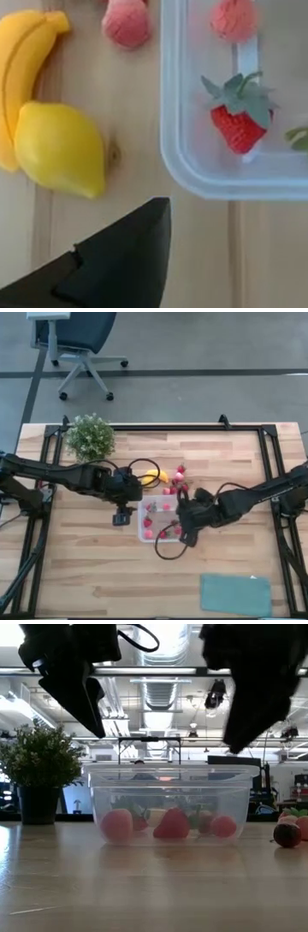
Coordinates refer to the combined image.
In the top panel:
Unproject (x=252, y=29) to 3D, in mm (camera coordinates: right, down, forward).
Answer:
(54, -68, 224)

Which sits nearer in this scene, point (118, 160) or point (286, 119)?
point (286, 119)

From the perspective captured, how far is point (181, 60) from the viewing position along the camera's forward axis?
0.19 meters

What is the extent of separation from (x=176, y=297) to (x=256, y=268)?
1.86 inches

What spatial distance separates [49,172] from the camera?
0.23 meters

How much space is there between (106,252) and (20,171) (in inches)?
8.13

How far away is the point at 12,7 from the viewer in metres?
0.29

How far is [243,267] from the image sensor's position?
231mm

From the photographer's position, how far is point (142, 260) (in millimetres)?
82

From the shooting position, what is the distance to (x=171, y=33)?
0.610ft

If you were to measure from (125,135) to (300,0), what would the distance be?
0.13 m

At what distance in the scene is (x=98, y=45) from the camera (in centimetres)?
26.8

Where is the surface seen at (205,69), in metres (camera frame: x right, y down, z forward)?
(0.031, -0.050, 0.249)

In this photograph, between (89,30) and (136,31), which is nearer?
(136,31)

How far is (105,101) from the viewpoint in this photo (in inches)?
10.34

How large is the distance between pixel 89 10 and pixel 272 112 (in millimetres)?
131

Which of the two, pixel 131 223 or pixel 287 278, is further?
pixel 287 278
